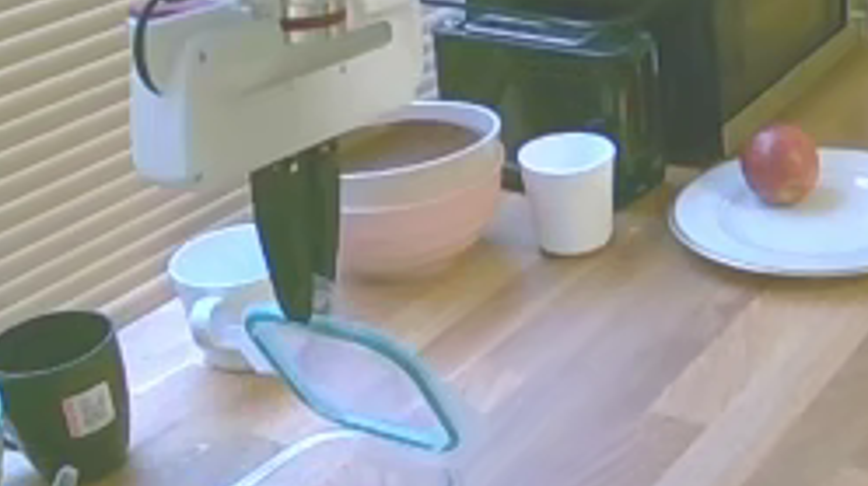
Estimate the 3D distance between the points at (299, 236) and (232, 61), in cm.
11.3
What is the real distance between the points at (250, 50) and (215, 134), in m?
0.04
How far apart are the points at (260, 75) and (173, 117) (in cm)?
5.9
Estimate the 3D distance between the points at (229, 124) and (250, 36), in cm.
4.3
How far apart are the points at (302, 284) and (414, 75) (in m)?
0.14
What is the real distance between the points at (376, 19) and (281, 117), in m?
0.09
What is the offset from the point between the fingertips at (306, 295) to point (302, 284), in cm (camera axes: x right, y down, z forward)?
0.2, -0.6, -1.6
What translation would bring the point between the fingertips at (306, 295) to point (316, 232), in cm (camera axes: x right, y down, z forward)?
1.0, -3.5, -1.6
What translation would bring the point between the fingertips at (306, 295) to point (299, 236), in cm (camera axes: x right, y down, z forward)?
0.4, -3.3, -3.3
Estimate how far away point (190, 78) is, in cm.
63.2
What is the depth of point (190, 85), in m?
0.63
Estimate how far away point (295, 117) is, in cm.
70.4
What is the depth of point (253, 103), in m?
0.67
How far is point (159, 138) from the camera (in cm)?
63.9
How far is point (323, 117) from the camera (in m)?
0.72
